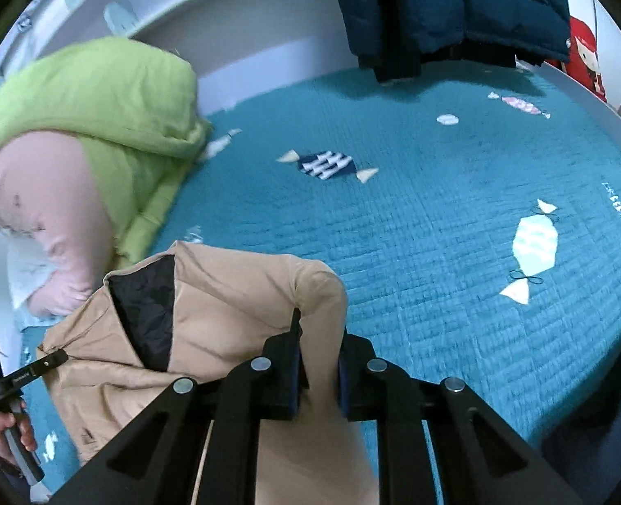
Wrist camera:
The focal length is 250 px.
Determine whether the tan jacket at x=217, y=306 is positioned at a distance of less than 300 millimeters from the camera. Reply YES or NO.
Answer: YES
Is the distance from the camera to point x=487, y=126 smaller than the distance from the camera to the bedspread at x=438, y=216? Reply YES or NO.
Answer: NO
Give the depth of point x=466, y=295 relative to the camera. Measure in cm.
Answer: 23.6 centimeters
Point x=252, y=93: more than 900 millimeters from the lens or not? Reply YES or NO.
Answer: NO
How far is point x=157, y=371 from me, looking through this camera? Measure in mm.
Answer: 158 millimeters
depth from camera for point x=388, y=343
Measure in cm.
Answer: 23.6 centimeters
